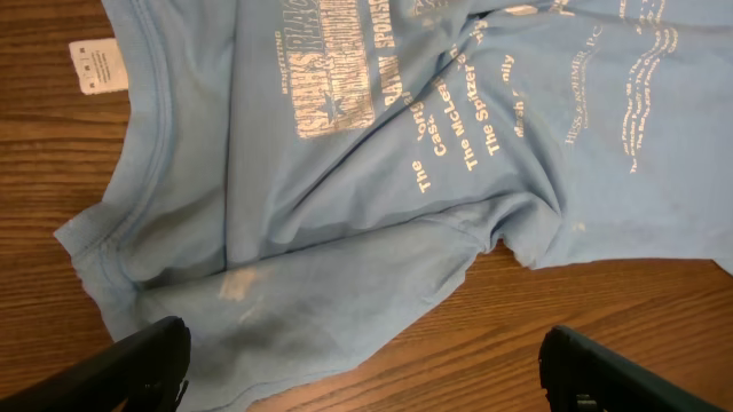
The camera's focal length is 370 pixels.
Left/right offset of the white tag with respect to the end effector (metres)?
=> 0.14 to the left
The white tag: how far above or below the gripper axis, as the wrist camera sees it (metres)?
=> 0.06 up
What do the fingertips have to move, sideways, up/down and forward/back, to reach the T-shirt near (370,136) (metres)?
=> 0.00 to the right, 0.01 up, 0.17 forward
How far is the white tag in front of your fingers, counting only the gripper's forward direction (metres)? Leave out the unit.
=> 0.14
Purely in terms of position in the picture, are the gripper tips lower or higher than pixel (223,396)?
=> higher
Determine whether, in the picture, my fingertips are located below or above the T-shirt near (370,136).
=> below
